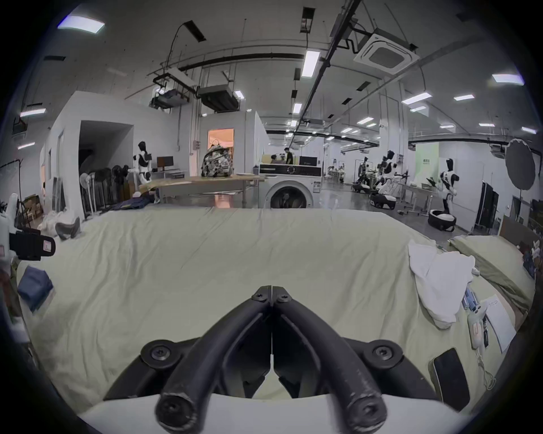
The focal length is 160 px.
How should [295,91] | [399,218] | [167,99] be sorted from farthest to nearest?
[295,91]
[167,99]
[399,218]

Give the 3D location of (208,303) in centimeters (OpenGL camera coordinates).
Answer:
(-13.0, -17.8, -28.7)

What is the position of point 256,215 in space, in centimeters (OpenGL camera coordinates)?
(-7.8, 0.7, -82.9)

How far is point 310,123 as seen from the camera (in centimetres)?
725.7

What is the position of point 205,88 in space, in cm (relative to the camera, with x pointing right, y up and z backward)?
(-218.2, 427.0, -390.5)

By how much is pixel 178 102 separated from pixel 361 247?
6860mm

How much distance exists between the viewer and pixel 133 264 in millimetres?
349

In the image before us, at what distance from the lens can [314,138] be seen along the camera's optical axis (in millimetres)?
7245

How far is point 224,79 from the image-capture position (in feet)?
17.98

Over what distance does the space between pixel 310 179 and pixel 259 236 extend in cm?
101.4

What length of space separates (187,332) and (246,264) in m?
0.24

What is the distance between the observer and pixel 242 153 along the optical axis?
237.35 inches

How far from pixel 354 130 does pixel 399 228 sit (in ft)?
27.95

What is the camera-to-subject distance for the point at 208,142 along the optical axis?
19.376 feet

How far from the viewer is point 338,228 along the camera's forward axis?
67.6 centimetres

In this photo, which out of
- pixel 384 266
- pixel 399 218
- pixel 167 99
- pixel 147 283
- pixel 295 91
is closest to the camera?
pixel 147 283

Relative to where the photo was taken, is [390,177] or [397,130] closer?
[390,177]

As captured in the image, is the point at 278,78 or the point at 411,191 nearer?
the point at 411,191

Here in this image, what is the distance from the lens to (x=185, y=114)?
190.80 inches

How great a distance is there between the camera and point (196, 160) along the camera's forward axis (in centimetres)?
585.2

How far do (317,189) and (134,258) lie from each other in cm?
143.7

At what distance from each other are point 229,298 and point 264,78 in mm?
8374

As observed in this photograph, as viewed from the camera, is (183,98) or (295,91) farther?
(295,91)
